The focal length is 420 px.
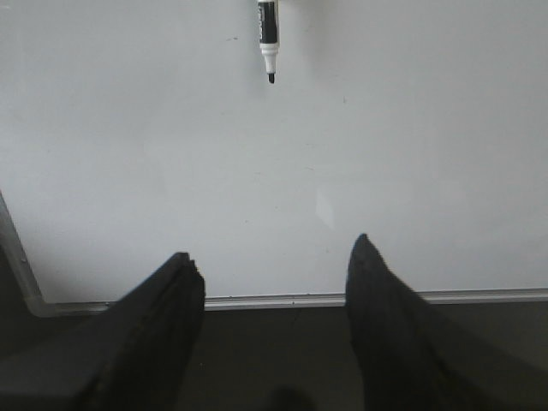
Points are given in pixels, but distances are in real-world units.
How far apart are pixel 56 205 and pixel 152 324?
371 millimetres

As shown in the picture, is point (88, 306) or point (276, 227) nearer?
point (276, 227)

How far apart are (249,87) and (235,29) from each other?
4.6cm

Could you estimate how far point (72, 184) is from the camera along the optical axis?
1.296 feet

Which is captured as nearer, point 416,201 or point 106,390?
point 106,390

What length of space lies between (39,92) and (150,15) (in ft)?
0.383

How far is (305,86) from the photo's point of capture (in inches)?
13.77

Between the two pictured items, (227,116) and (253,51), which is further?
(227,116)

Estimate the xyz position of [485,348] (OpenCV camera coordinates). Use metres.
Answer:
(0.036, 0.028, 0.073)

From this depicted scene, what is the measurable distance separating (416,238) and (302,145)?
0.512 ft

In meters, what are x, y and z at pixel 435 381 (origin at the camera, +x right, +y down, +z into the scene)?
(0.026, 0.032, 0.069)

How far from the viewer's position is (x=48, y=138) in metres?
0.372

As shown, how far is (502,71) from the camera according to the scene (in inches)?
13.56

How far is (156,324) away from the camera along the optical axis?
0.085m

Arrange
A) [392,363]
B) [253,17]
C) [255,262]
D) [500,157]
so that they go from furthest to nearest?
[255,262], [500,157], [253,17], [392,363]

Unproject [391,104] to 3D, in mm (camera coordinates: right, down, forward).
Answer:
(99, -70, 357)

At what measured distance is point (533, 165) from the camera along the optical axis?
386mm

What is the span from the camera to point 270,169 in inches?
15.24

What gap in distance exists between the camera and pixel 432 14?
12.73 inches

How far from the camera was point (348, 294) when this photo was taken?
0.390 feet

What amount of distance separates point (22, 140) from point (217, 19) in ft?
0.672

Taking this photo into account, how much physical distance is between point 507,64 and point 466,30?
4.7cm

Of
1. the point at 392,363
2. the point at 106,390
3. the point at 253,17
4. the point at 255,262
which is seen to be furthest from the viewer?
the point at 255,262
